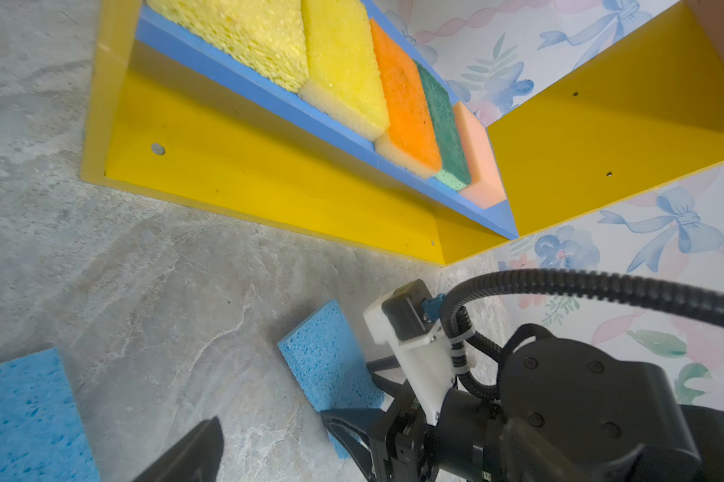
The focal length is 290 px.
After a 180-degree roll of the camera about its lens axis, is the green sponge located at (453, 174) pictured to the left or right of the blue sponge located at (320, 348)?
A. right
B. left
B. left
Dragging a cursor across the photo from the right edge to the left edge, which would it pass first, the green sponge located at (453, 174) or the blue sponge located at (320, 348)?
A. the green sponge
B. the blue sponge
A. the green sponge
Treating the picture as a map oriented with north at the top, which is further south: the blue sponge located at (320, 348) or the green sponge located at (453, 174)?
A. the green sponge
B. the blue sponge
B. the blue sponge
